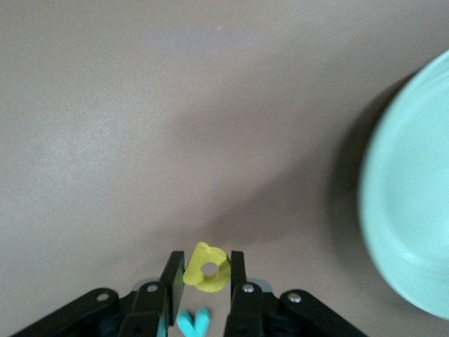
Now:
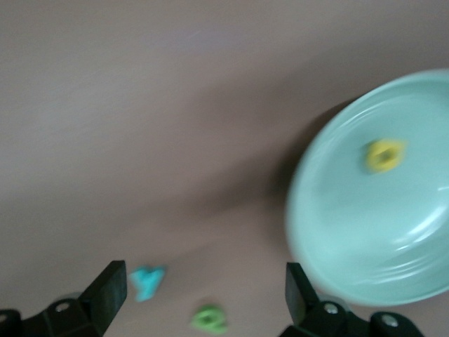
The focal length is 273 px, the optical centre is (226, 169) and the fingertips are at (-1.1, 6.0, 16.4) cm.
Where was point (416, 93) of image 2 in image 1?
out of view
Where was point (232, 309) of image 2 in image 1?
out of view
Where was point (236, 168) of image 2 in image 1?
[276, 181]
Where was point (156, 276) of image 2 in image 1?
[200, 325]
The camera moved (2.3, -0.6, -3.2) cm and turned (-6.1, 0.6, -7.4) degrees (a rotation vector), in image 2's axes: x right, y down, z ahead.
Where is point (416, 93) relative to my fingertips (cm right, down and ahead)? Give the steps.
Same point in image 1: out of view, so can't triangulate
Depth by eye: about 20.6 cm
Right of the camera: about 14.6 cm
Down from the camera: about -5.8 cm
Offset = (right, down, depth) - fingertips = (14.6, -5.8, 20.6) - (-1.1, 6.0, 16.4) = (15.7, -11.8, 4.2) cm
Would the fingertips close on that exact spot? no
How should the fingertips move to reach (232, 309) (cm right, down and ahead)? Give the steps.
Same point in image 1: out of view, so can't triangulate
Depth by eye: about 26.9 cm
Right of the camera: about 0.6 cm
Down from the camera: about 14.0 cm
Offset = (right, down, depth) - fingertips = (0.6, 14.0, 26.9) - (-1.1, 6.0, 16.4) = (1.7, 8.0, 10.5) cm
Would the fingertips close on that exact spot? no
